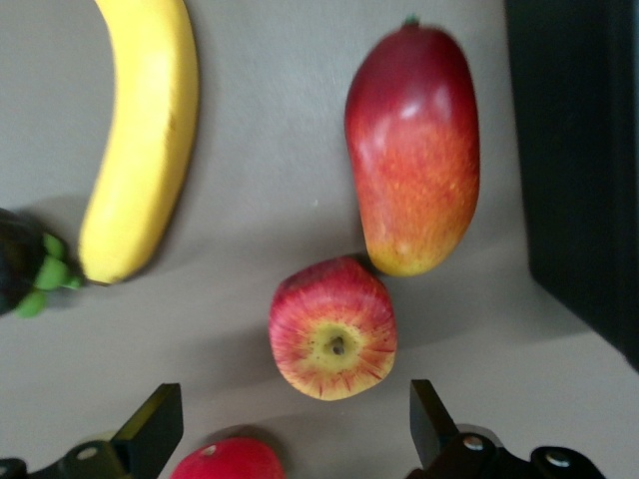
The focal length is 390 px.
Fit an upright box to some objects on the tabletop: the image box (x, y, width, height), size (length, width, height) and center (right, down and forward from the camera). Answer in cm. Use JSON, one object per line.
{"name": "red apple", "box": [344, 19, 135, 257], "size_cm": [11.3, 5.6, 5.6], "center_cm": [4.4, -4.2, 19.4]}
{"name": "red apple", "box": [269, 256, 127, 144], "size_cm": [5.9, 5.9, 6.1], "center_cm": [0.7, 4.1, 21.0]}

